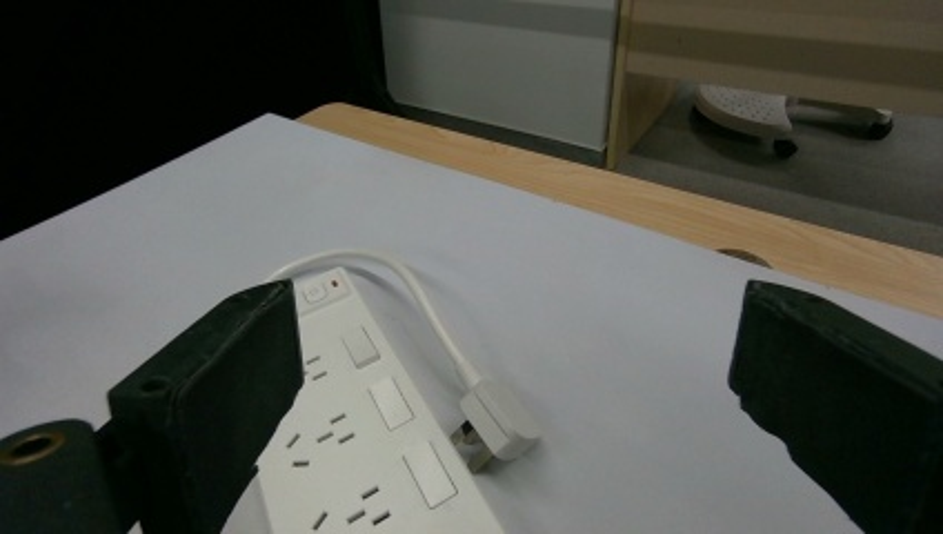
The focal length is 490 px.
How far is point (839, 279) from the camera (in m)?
0.342
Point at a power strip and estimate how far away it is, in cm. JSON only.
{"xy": [361, 463], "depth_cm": 22.3}
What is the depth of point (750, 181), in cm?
145.6
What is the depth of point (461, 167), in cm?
50.4
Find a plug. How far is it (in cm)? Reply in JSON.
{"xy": [499, 426], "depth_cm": 22.3}
